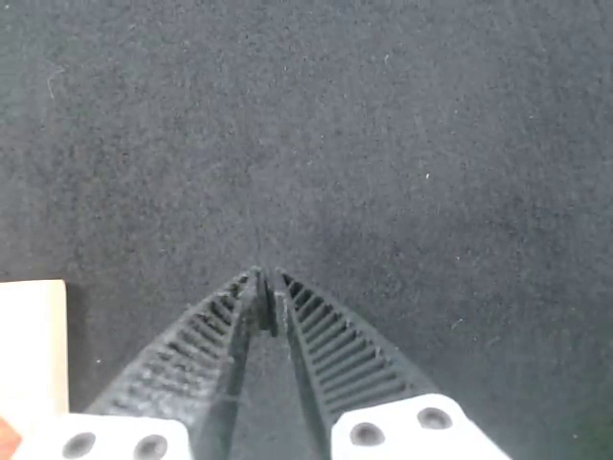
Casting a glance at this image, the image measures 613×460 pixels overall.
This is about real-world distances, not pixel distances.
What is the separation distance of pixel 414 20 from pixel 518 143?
60mm

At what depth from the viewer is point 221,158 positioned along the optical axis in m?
0.16

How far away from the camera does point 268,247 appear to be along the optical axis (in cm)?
15.5

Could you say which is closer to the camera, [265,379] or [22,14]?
[265,379]

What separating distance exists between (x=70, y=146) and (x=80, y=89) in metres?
0.02

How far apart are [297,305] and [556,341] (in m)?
0.10

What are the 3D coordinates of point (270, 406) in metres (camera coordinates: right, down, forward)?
(-0.010, 0.062, 0.148)

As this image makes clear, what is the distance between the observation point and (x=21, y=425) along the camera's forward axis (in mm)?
145

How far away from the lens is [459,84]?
16.1 centimetres

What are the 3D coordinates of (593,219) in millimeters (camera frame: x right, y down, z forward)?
(102, -1, 152)

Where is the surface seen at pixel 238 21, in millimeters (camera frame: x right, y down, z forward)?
(-24, -77, 167)

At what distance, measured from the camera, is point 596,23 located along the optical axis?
16.2 centimetres

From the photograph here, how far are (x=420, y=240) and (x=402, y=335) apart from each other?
0.03m

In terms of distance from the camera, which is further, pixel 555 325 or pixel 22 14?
pixel 22 14

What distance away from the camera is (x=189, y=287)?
0.507 ft

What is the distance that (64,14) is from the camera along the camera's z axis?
0.17 meters

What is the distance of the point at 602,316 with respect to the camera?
0.485 feet

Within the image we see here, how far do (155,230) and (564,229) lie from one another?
0.14 meters

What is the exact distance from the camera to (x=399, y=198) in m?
0.16

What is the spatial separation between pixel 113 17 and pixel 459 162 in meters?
0.14
